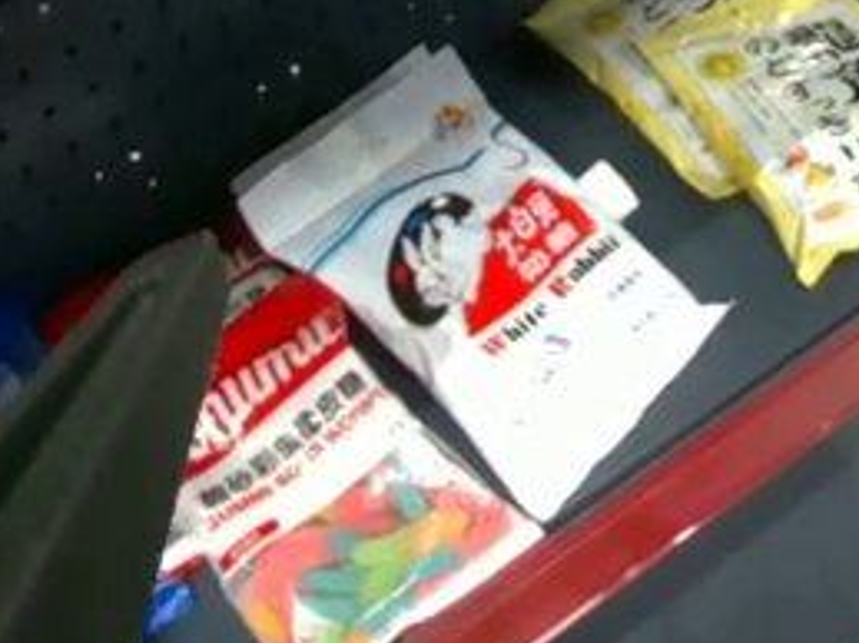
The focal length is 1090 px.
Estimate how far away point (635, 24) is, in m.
0.64
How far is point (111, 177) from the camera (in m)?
0.58
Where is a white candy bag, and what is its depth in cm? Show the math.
Pixel: (409, 203)
Edge pixels: (321, 122), (638, 420)
Span in pixels = sqrt((638 - 321)**2 + (420 - 122)**2) = 435 px
True span ~ 22.1 cm
Depth = focal length * true span / span in pixels = 1090 * 22.1 / 435 = 55.4 cm
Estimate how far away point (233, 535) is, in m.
0.47
